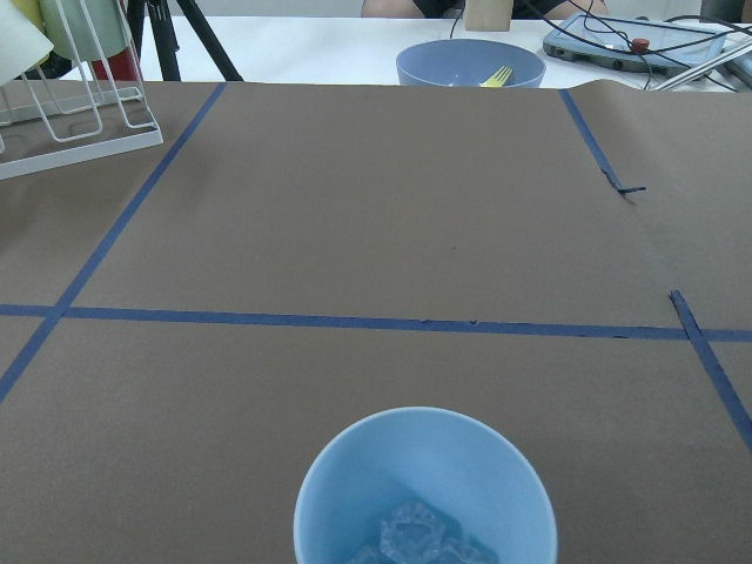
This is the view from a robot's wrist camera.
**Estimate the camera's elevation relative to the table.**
The camera is at 24.3 centimeters.

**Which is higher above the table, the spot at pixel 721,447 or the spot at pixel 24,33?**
It's the spot at pixel 24,33.

